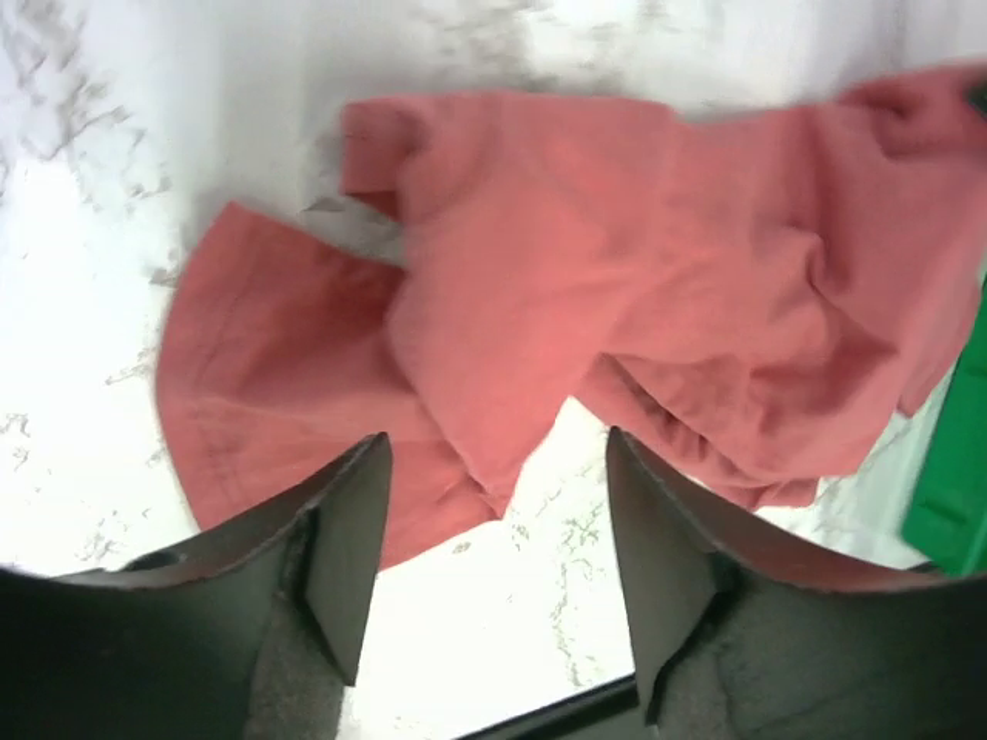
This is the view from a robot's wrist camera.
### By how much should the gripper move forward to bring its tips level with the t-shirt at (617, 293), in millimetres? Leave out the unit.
105

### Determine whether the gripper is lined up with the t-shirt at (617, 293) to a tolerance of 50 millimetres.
Nope

